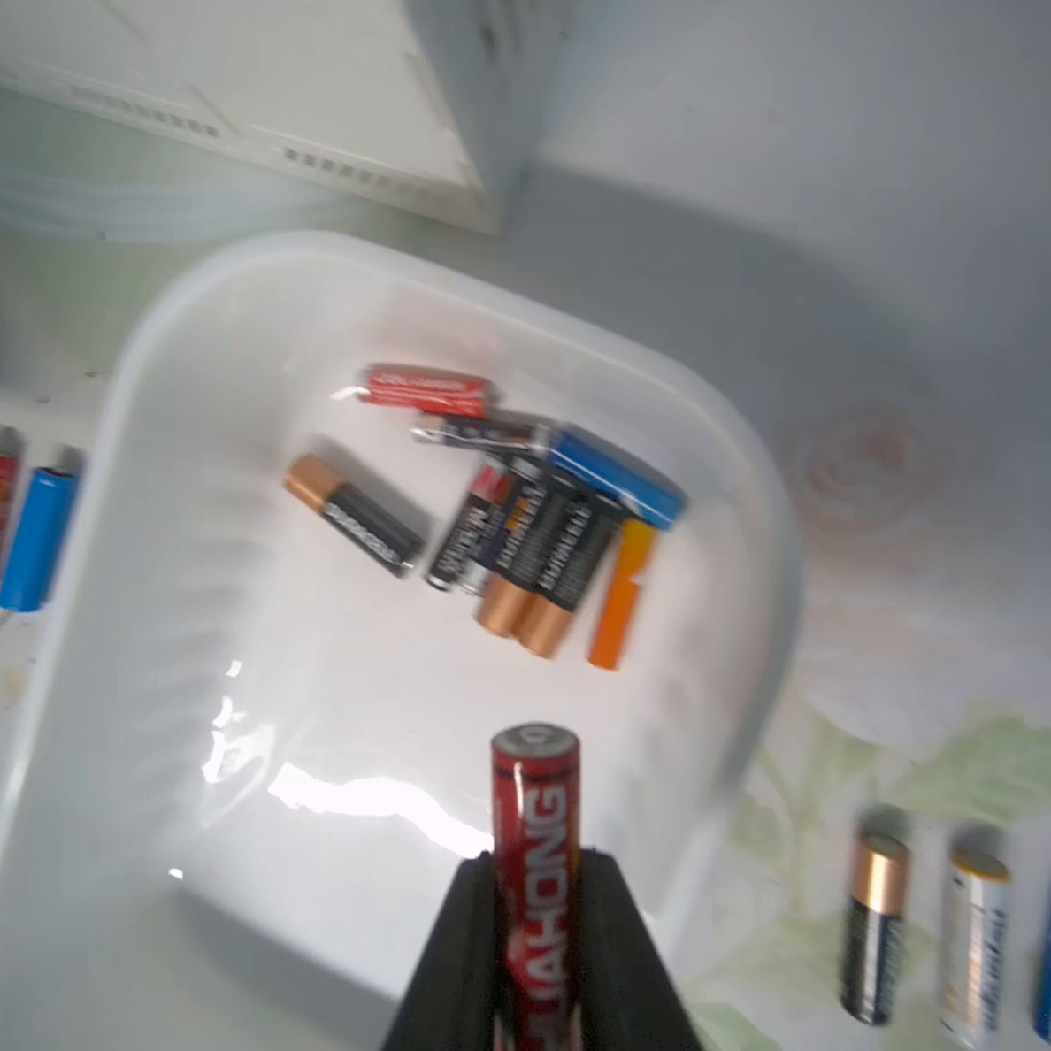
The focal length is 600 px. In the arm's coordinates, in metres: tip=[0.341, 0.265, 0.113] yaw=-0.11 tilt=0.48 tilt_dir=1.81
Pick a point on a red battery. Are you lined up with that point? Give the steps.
Red battery: pixel (533, 799)
Spot straight below the gripper: (521, 874)
Error right in the picture ≈ 0.004 m
Error up in the picture ≈ 0.017 m
Picture right, in the arm's axes = (cos(yaw), sin(yaw)) = (cos(-0.11), sin(-0.11)) = (0.994, -0.110)
Picture up, in the arm's axes = (-sin(yaw), cos(yaw)) = (0.110, 0.994)
Move = error right * picture right + error up * picture up = 0.004 * (0.994, -0.110) + 0.017 * (0.110, 0.994) = (0.006, 0.016) m
New position = tip + move = (0.341, 0.265) + (0.006, 0.016) = (0.347, 0.281) m
Length of the move = sqrt(0.006^2 + 0.016^2) = 0.017 m
Lined up (within 0.02 m)? 0.017 < 0.02, so yes
